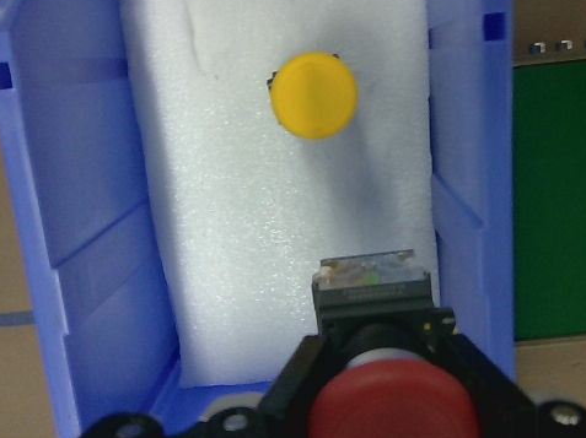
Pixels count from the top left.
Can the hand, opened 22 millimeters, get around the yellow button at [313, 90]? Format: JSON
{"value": false}
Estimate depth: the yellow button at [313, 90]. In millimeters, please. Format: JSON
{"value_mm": 250}
